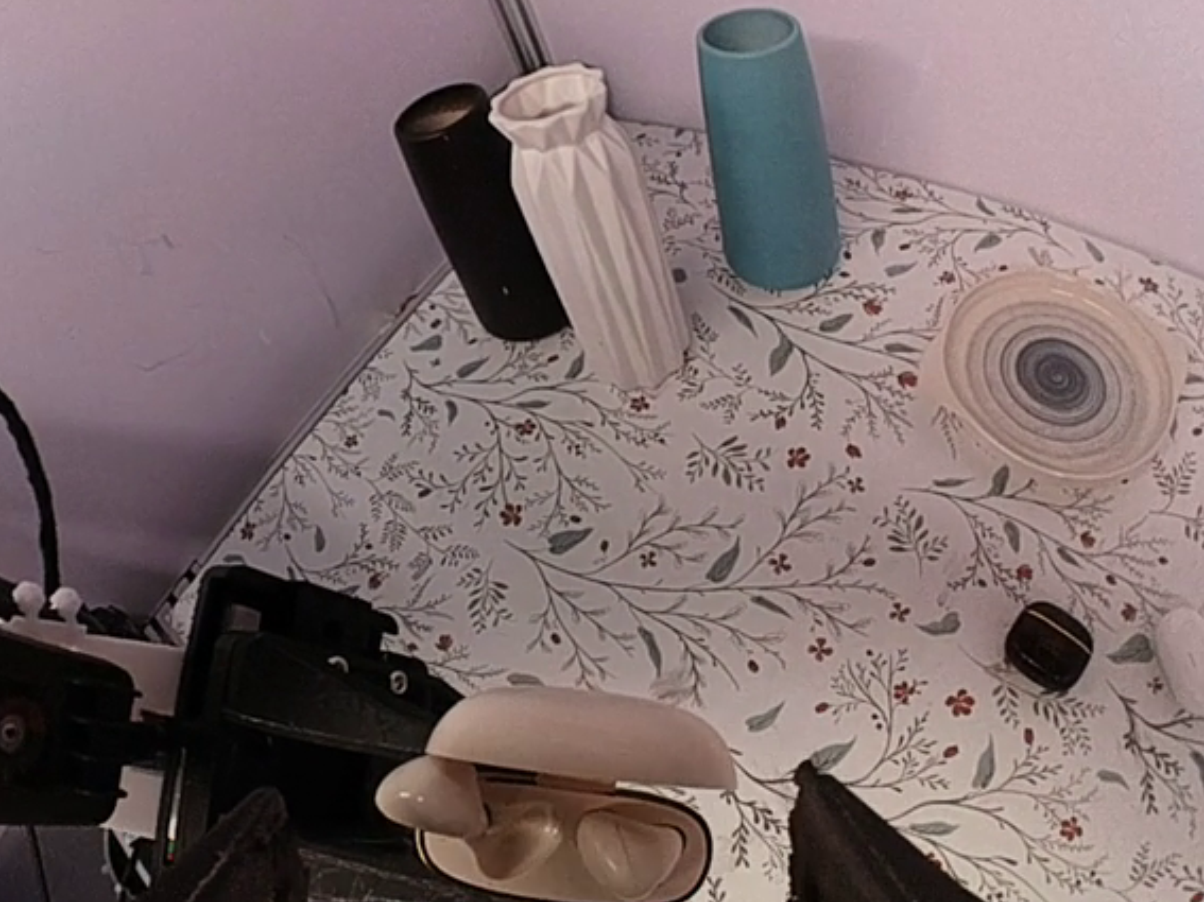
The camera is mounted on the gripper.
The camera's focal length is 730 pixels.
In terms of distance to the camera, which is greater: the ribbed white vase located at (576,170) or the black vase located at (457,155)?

My answer is the black vase.

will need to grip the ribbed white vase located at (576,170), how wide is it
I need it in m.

Looks like 0.073 meters.

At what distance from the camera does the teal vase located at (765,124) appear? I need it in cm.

Roughly 42.4 centimeters.

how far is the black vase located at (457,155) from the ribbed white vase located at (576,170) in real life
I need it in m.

The distance is about 0.114 meters.

